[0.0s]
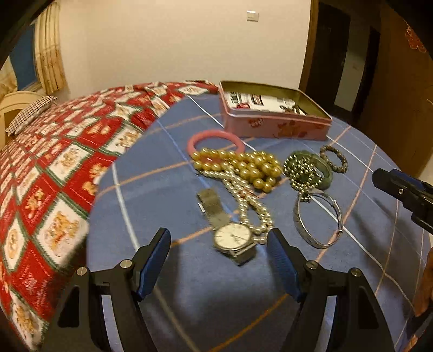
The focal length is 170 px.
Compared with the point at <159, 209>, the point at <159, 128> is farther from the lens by 9.6 cm.
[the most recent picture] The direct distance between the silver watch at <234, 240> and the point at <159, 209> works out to 7.5 cm.
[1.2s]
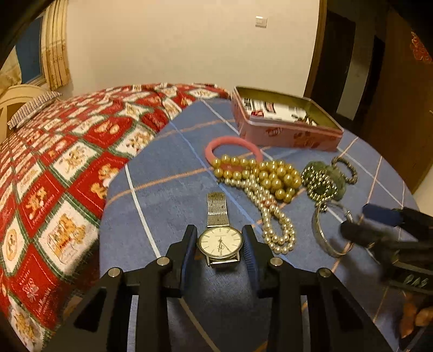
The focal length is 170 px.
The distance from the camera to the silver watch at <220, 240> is 11.0 cm.
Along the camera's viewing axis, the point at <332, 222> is 15.4 cm out.
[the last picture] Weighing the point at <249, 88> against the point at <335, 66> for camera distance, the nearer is the point at <249, 88>.
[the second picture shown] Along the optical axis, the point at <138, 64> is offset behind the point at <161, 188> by 104.7 cm.
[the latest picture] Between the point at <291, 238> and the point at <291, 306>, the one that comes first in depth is the point at <291, 306>.
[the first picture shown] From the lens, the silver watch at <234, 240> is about 12.4 cm away.
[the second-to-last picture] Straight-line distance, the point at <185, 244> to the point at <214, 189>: 6.9 cm.
